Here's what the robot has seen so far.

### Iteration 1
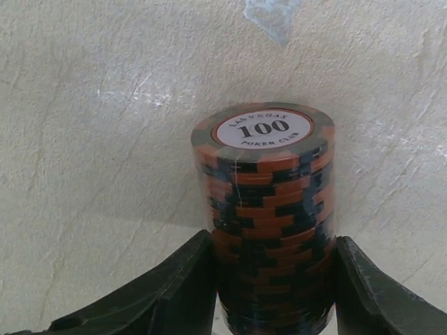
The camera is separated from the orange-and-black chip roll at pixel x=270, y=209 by 10.5 cm.
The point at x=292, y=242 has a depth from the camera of 11.0 cm.
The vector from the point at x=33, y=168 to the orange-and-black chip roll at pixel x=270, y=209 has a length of 9.3 cm.

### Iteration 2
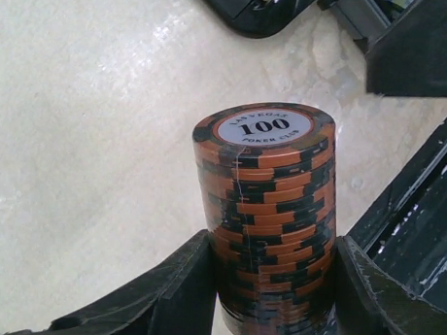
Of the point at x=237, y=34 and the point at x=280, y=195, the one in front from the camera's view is the point at x=280, y=195.

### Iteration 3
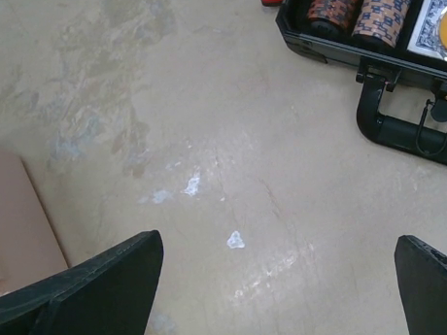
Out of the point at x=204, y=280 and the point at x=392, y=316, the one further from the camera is the point at x=204, y=280.

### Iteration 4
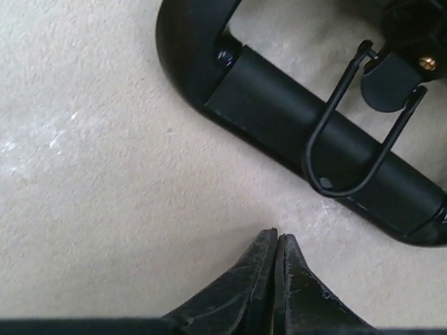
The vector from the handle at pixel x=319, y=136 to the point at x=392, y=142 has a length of 2.7 cm.
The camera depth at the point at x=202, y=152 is 15.1 cm.
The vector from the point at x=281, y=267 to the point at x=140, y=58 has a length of 8.3 cm.

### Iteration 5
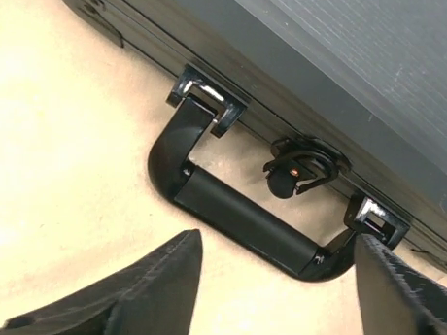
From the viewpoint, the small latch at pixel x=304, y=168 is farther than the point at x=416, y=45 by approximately 4.1 cm.
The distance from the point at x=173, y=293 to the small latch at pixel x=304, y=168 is 12.0 cm.

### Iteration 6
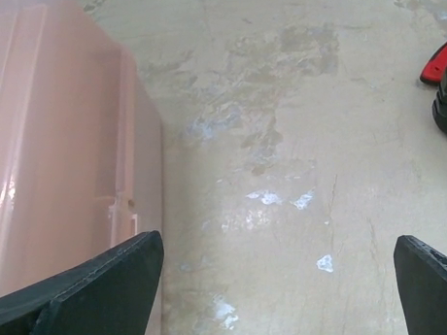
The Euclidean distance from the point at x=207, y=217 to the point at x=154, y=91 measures 19.0 cm.
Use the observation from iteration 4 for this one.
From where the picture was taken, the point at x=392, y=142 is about 13.4 cm away.
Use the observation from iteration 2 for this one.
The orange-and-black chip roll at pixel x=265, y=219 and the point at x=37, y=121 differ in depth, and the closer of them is the orange-and-black chip roll at pixel x=265, y=219.
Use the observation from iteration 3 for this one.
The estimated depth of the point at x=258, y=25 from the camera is 42.8 cm.
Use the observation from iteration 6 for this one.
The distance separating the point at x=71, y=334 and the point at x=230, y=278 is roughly 34.4 cm.
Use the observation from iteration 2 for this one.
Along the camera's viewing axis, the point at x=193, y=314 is 11.1 cm out.
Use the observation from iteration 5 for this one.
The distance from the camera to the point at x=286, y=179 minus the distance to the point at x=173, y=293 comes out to 11.9 cm.
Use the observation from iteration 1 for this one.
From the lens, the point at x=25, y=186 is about 16.2 cm away.
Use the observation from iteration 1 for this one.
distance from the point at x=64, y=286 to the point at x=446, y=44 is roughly 17.1 cm
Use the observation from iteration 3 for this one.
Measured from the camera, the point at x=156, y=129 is 45.2 cm away.
